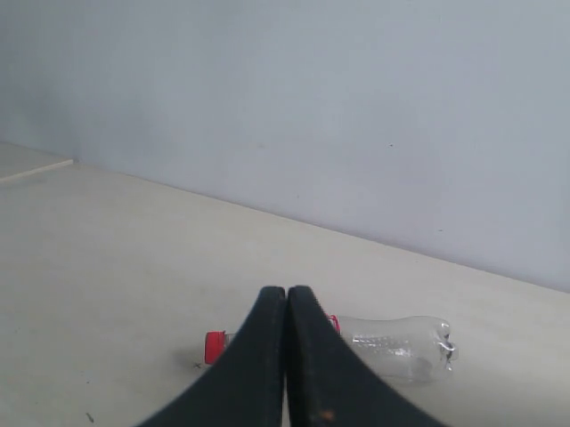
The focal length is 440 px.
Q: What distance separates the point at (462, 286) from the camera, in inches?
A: Around 23.6 in.
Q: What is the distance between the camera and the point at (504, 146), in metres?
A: Roughly 0.613 m.
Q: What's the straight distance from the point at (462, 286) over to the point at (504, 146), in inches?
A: Just about 8.0 in.
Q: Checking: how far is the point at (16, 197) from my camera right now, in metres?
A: Estimated at 0.760 m.
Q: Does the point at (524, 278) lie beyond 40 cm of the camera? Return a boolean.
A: true
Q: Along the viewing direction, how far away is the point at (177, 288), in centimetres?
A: Close to 54.2 cm.
